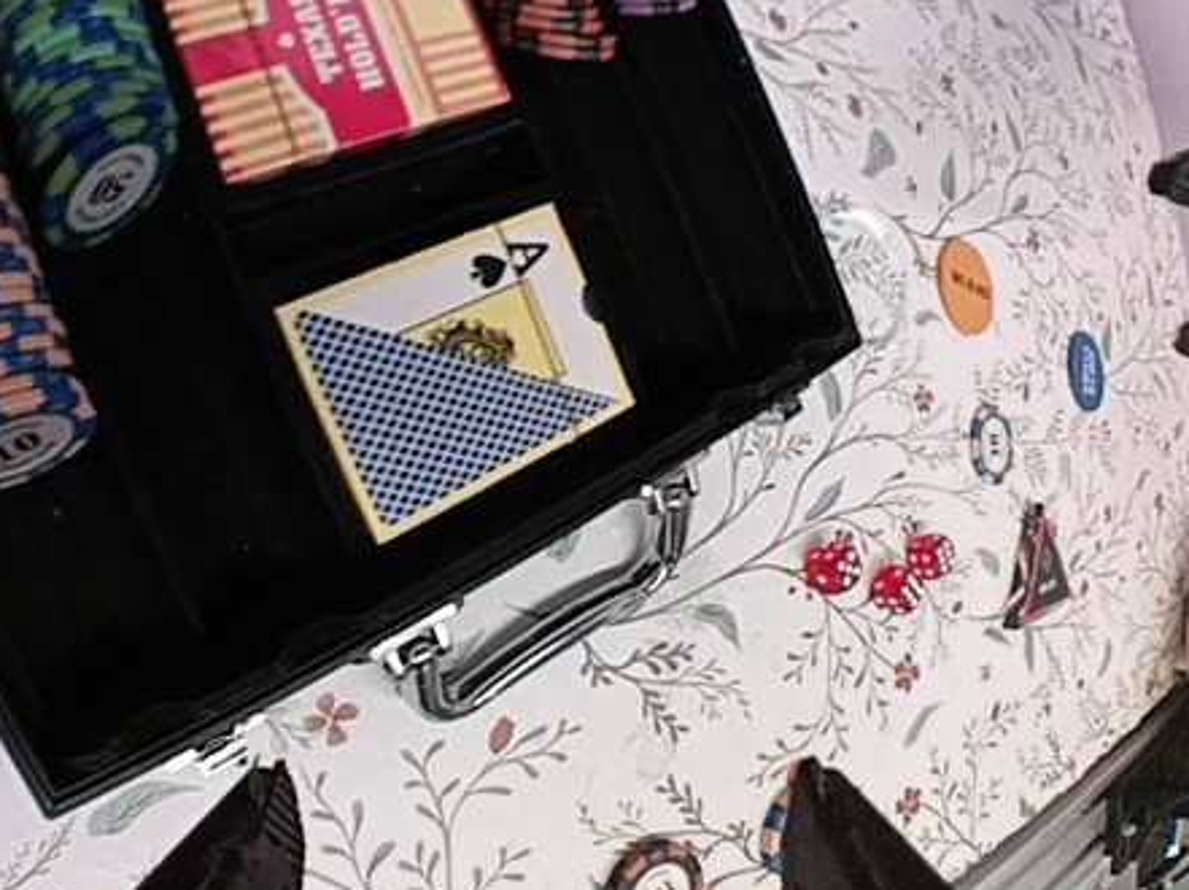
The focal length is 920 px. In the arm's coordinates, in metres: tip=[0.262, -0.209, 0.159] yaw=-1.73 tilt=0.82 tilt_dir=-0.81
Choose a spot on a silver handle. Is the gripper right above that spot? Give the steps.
Silver handle: pixel (456, 686)
Where the gripper would land: (256, 661)
Offset right in the picture ≈ 0.066 m
Offset up in the picture ≈ -0.015 m
Picture right, in the arm's axes = (cos(yaw), sin(yaw)) = (cos(-1.73), sin(-1.73)) = (-0.159, -0.987)
Picture up, in the arm's axes = (-sin(yaw), cos(yaw)) = (0.987, -0.159)
Move = offset right × picture right + offset up × picture up = 0.066 × (-0.159, -0.987) + (-0.015) × (0.987, -0.159) = (-0.025, -0.063) m
Target = tip + move = (0.262, -0.209) + (-0.025, -0.063) = (0.237, -0.272) m
Length of the move = √((-0.025)² + (-0.063)²) = 0.068 m
Lined up (within 0.02 m)? 0.068 ≥ 0.02, so no
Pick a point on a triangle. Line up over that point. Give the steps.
Triangle: pixel (432, 419)
Where the gripper would land: (256, 661)
Offset right in the picture ≈ 0.048 m
Offset up in the picture ≈ 0.059 m
Picture right, in the arm's axes = (cos(yaw), sin(yaw)) = (cos(-1.73), sin(-1.73)) = (-0.159, -0.987)
Picture up, in the arm's axes = (-sin(yaw), cos(yaw)) = (0.987, -0.159)
Move = offset right × picture right + offset up × picture up = 0.048 × (-0.159, -0.987) + 0.059 × (0.987, -0.159) = (0.051, -0.057) m
Target = tip + move = (0.262, -0.209) + (0.051, -0.057) = (0.313, -0.266) m
Length of the move = √(0.051² + (-0.057)²) = 0.076 m
Lined up already (within 0.02 m)? 0.076 ≥ 0.02, so no
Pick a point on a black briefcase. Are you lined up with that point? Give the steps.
Black briefcase: pixel (163, 586)
Where the gripper would land: (256, 661)
Offset right in the picture ≈ -0.020 m
Offset up in the picture ≈ 0.015 m
Picture right, in the arm's axes = (cos(yaw), sin(yaw)) = (cos(-1.73), sin(-1.73)) = (-0.159, -0.987)
Picture up, in the arm's axes = (-sin(yaw), cos(yaw)) = (0.987, -0.159)
Move = offset right × picture right + offset up × picture up = -0.020 × (-0.159, -0.987) + 0.015 × (0.987, -0.159) = (0.018, 0.017) m
Target = tip + move = (0.262, -0.209) + (0.018, 0.017) = (0.280, -0.192) m
Length of the move = √(0.018² + 0.017²) = 0.025 m
Lined up (within 0.02 m)? 0.025 ≥ 0.02, so no
